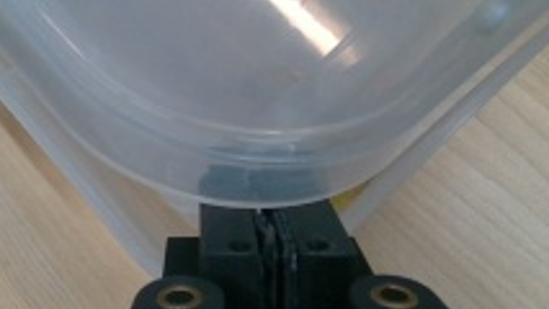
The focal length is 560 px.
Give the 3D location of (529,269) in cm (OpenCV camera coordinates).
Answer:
(10.2, 4.6, 23.8)

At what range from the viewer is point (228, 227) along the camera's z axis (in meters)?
0.088

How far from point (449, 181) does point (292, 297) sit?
184mm

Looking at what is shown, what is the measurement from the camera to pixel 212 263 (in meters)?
0.078

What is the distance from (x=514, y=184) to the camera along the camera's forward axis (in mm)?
249

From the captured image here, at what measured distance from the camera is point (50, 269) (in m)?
0.240

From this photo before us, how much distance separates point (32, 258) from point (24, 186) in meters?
0.035

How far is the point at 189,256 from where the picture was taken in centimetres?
8.8

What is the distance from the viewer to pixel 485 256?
0.786 ft

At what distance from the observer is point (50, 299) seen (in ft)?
0.773

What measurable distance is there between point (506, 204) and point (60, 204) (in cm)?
19.5

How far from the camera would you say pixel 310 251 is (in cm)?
7.9

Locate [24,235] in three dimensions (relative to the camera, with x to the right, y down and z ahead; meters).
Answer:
(-0.115, 0.037, 0.245)

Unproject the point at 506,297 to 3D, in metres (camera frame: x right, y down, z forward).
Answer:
(0.092, 0.057, 0.234)

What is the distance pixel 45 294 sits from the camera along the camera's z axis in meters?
0.236
